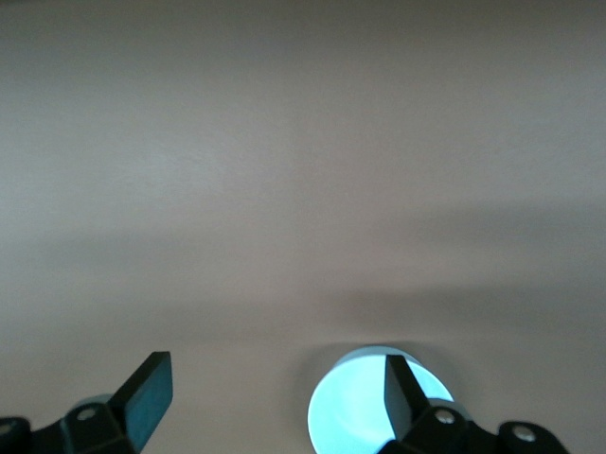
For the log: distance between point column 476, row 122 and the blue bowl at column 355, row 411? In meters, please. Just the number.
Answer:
0.276
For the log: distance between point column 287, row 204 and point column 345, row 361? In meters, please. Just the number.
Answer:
0.143
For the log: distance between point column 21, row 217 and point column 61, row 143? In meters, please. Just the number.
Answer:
0.088
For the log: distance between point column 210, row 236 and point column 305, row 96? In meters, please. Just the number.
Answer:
0.151
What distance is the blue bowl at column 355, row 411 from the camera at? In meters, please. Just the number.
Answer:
0.339
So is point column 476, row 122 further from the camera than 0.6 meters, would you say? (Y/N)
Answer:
N
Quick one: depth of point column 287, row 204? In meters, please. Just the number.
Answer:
0.324
